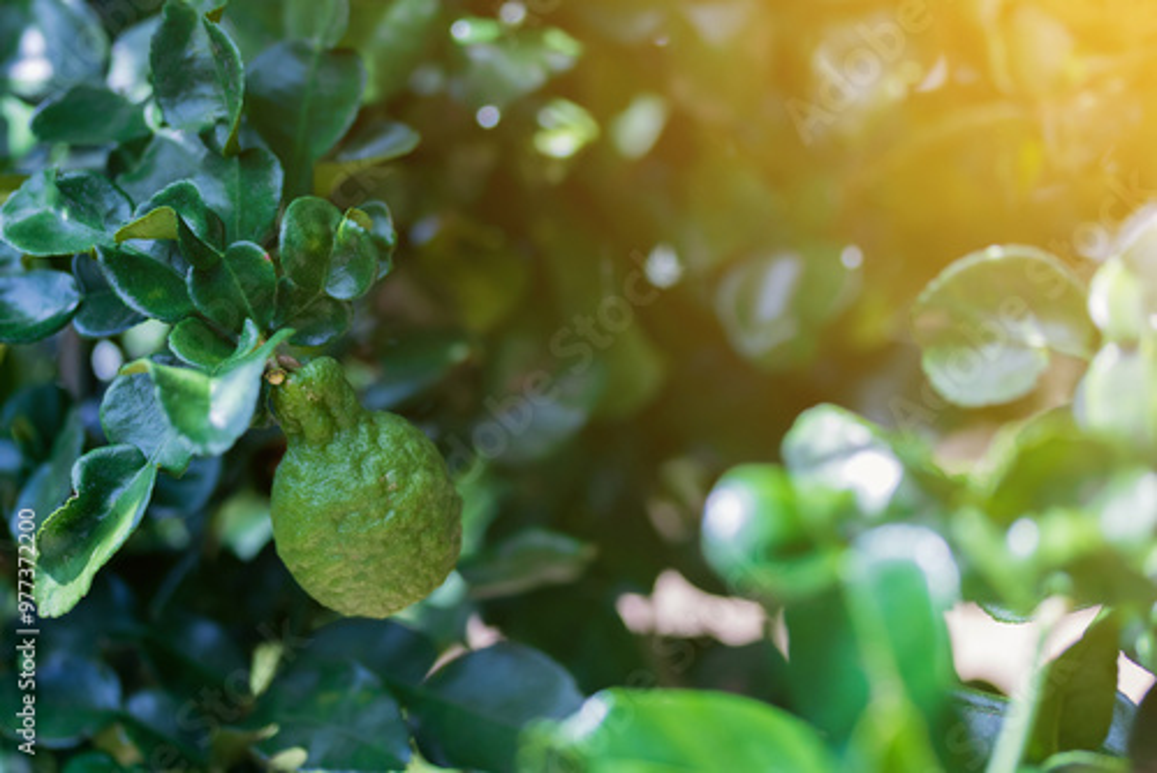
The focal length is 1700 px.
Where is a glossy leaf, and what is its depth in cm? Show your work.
Pixel: (1000, 325)
Opposite edges: (924, 364), (1079, 283)
Apparent size = sqrt((1079 - 924)^2 + (364 - 283)^2) = 175 px
Real size: about 4.6 cm
Depth = focal length * real size / apparent size = 1700 * 4.6 / 175 = 44.7 cm
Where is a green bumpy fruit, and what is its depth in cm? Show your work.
Pixel: (359, 498)
Opposite edges: (304, 369), (403, 607)
Apparent size = sqrt((403 - 304)^2 + (607 - 369)^2) = 258 px
Real size: about 6.8 cm
Depth = focal length * real size / apparent size = 1700 * 6.8 / 258 = 44.8 cm
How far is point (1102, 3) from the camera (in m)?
0.562
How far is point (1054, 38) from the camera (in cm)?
56.5
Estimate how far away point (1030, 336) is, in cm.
44.7
